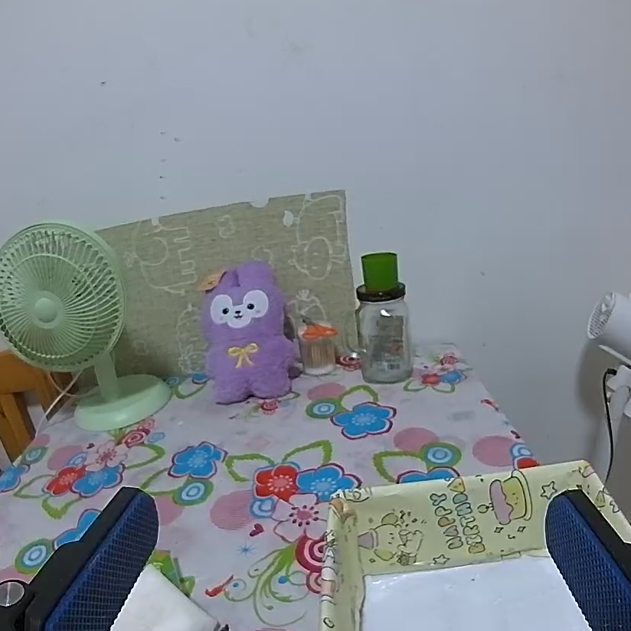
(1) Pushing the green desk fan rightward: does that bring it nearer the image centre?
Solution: Yes
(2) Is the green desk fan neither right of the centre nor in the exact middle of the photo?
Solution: Yes
